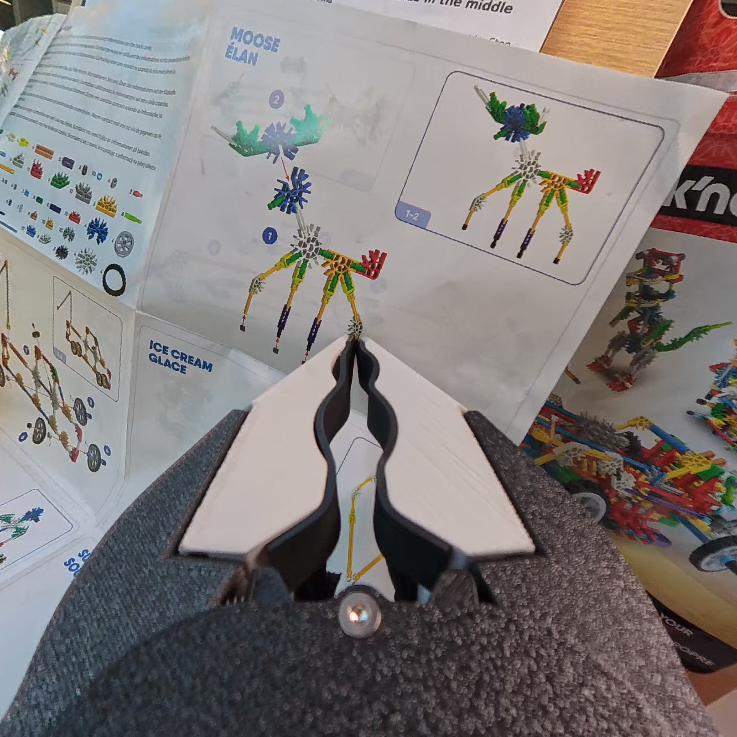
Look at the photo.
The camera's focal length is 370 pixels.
Measured from the camera, point (127,324) is 7.6 inches away.
Looking at point (130,71) and point (665,91), the one further back is point (130,71).
Between point (592,101) and point (230,564), the lens is nearest to point (230,564).
Of the two, point (132,563) and point (653,241), the one nearest the camera is point (132,563).
Point (592,101) and point (132,563) are 6.9 inches apart.
